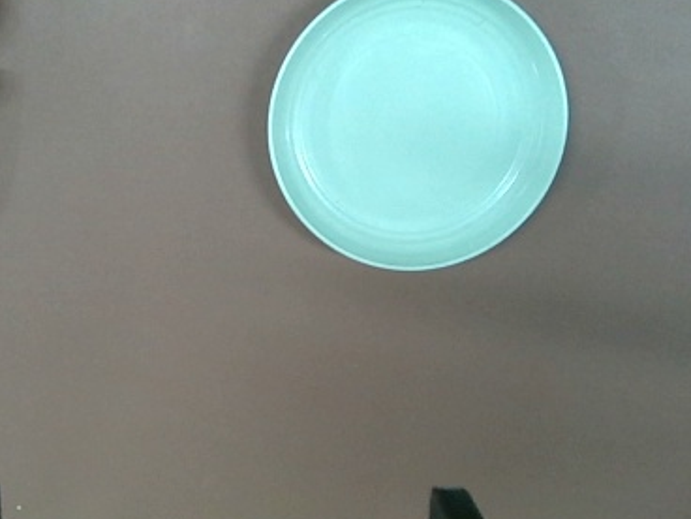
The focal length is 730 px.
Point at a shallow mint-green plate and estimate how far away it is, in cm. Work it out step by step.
Position in the image: (419, 111)
Edges: (269, 122), (566, 122)
Apparent size = 566 - 269 = 297 px
Actual size ≈ 20.1 cm
Depth = focal length * actual size / apparent size = 730 * 20.1 / 297 = 49.4 cm
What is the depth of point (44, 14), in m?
0.51
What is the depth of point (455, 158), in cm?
51.2
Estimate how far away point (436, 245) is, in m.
0.52
